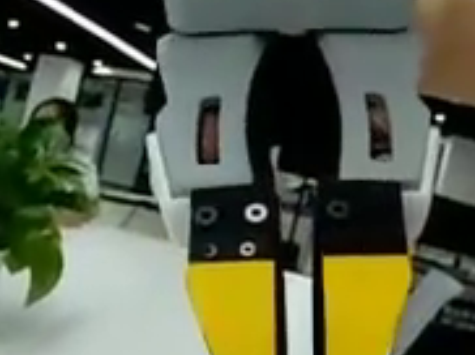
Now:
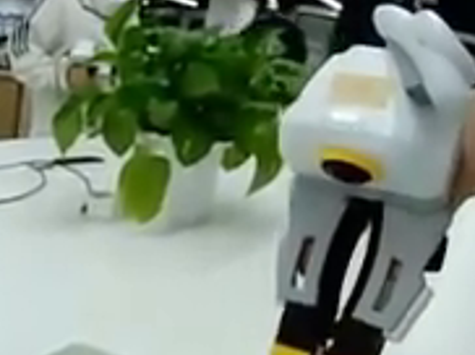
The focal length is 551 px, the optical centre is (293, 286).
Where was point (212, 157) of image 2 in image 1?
out of view
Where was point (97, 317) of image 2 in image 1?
out of view
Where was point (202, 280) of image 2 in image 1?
out of view
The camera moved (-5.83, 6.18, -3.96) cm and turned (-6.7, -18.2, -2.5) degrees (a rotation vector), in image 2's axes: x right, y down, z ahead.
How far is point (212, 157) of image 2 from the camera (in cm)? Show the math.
Same point in image 1: out of view, so can't triangulate
Depth by eye ≈ 74.7 cm
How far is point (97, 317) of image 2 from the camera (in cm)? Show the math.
Same point in image 1: out of view, so can't triangulate
Depth by eye ≈ 46.4 cm
